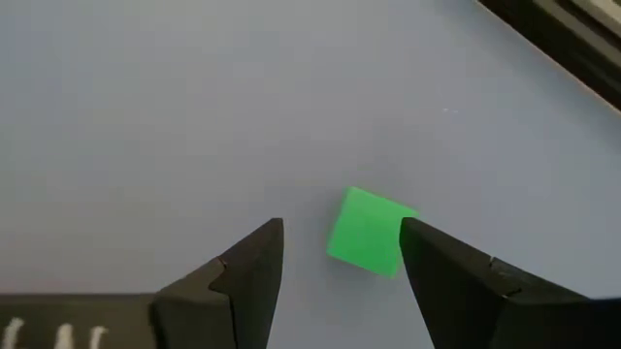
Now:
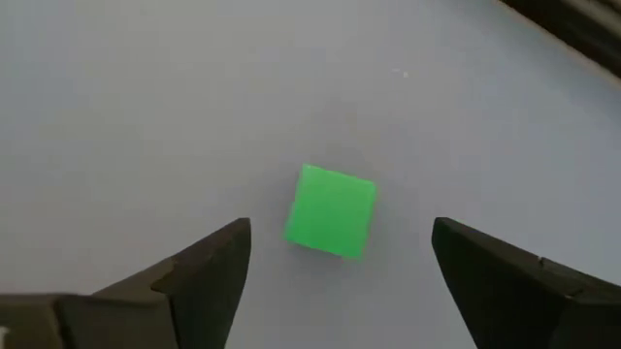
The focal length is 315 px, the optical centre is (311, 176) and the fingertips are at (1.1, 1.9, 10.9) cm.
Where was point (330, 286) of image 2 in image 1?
[365, 301]
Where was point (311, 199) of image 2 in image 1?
[353, 218]
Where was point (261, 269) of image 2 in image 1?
[303, 279]
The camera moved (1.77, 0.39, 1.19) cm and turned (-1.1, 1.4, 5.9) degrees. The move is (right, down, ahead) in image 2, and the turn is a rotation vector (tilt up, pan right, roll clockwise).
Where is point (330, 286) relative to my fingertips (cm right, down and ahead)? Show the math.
Same point in image 1: (365, 301)
Lens distortion: small
Without the rotation = (365, 301) rotated by (1.1, -1.4, -5.9) degrees = (369, 288)
Parallax in x = 369 - 330 = 39 px
Pixels from centre = 369 - 311 = 58 px
Depth = (focal length * move right - pixels from centre * move ahead) / parallax = (315 * 1.77 - 58 * 1.19) / 39 = (557.55 - 69.02) / 39 = 488.53 / 39 = 12.5 cm
Right of the camera = (x - centre x) * depth / focal length = (330 - 311) * 12.5 / 315 = 0.8 cm
Down from the camera = (y - centre y) * depth / focal length = (286 - 176) * 12.5 / 315 = 4.4 cm
Offset = (right, down, depth) - fingertips = (0.8, 4.4, 12.5) - (1.1, 1.9, 10.9) = (-0.3, 2.5, 1.6) cm
Is that point where the fingertips would close? no
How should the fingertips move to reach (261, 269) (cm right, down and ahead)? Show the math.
Same point in image 1: (303, 279)
Lens distortion: small
Without the rotation = (303, 279) rotated by (1.1, -1.4, -5.9) degrees = (306, 273)
Parallax in x = 306 - 261 = 45 px
Pixels from centre = 306 - 311 = -5 px
Depth = (focal length * move right - pixels from centre * move ahead) / parallax = (315 * 1.77 - (-5) * 1.19) / 45 = (557.55 - (-5.95)) / 45 = 563.5 / 45 = 12.5 cm
Right of the camera = (x - centre x) * depth / focal length = (261 - 311) * 12.5 / 315 = -2.0 cm
Down from the camera = (y - centre y) * depth / focal length = (269 - 176) * 12.5 / 315 = 3.7 cm
Offset = (right, down, depth) - fingertips = (-2.0, 3.7, 12.5) - (1.1, 1.9, 10.9) = (-3.1, 1.8, 1.6) cm
Is that point where the fingertips would close? no
